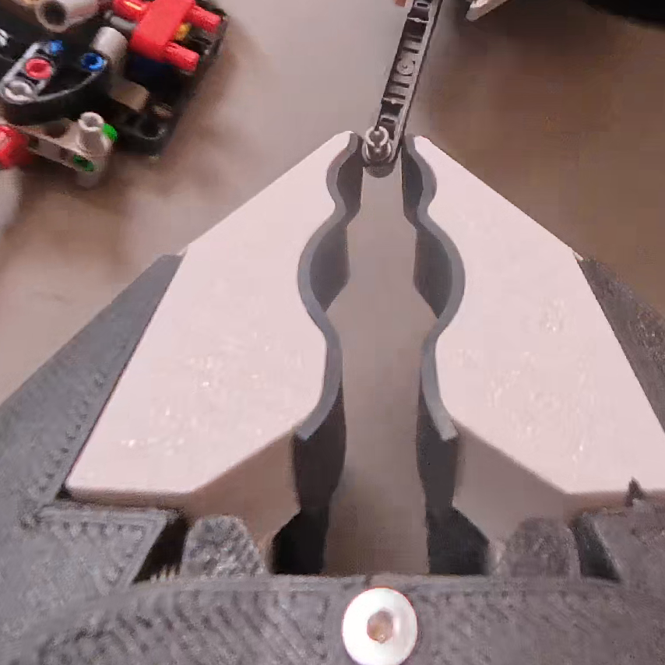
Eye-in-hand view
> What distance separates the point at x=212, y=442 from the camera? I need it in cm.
approximately 7.4 cm
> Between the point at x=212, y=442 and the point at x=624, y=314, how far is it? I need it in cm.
approximately 5.6 cm
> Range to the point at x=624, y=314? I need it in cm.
approximately 8.4 cm
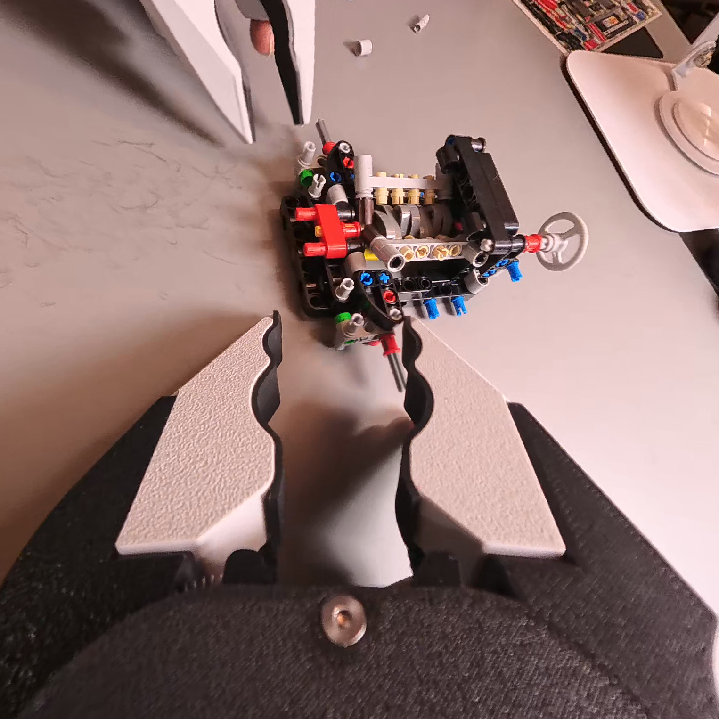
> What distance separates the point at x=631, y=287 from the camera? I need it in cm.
approximately 23.8 cm
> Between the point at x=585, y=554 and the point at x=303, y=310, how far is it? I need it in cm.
approximately 12.8 cm
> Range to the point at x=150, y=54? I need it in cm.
approximately 17.7 cm
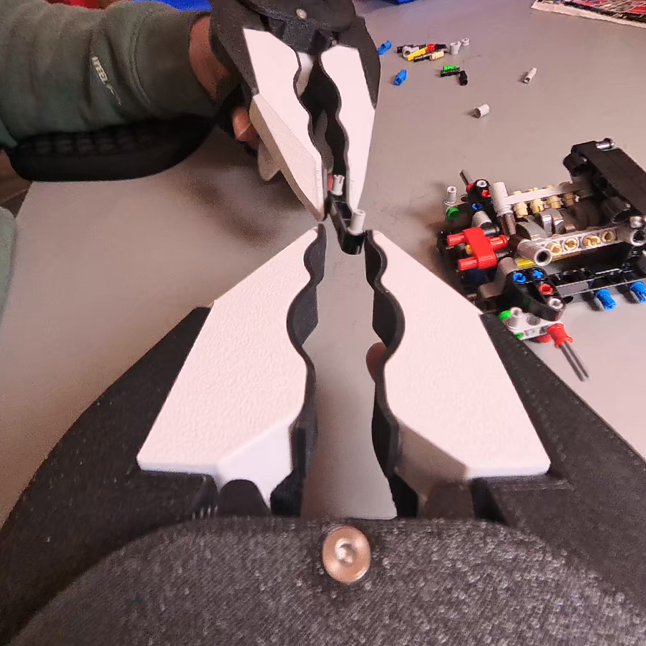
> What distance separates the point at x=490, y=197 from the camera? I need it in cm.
approximately 19.3 cm
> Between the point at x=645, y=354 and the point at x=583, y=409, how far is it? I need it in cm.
approximately 12.7 cm
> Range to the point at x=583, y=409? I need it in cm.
approximately 7.2 cm
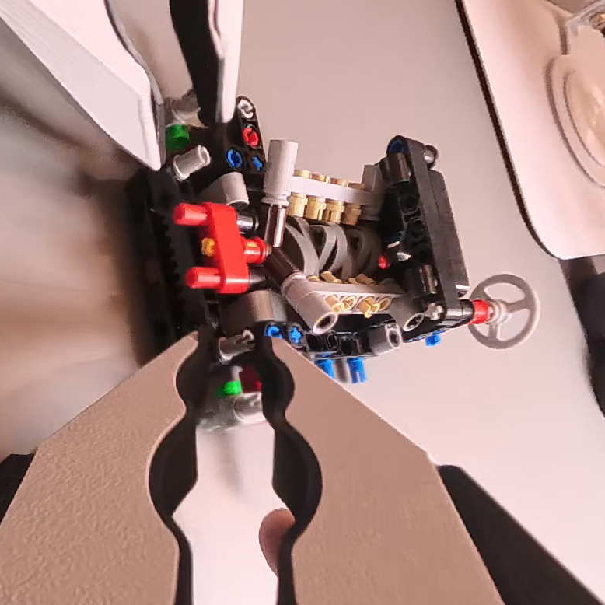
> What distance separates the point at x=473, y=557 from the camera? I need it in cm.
approximately 7.7 cm
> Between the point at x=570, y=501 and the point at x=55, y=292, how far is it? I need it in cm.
approximately 25.5 cm
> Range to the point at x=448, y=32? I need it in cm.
approximately 34.8 cm
